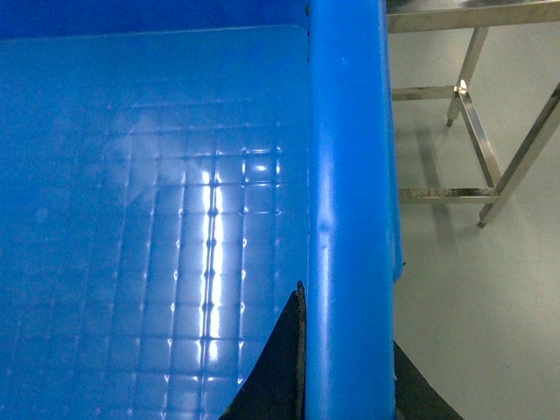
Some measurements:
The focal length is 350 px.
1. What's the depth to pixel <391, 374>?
about 6.2 centimetres
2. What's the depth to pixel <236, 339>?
about 21.5 centimetres
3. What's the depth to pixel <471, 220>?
about 118.9 centimetres
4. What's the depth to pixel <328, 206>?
about 6.8 centimetres
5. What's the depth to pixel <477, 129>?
about 115.9 centimetres
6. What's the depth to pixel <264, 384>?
about 6.2 centimetres
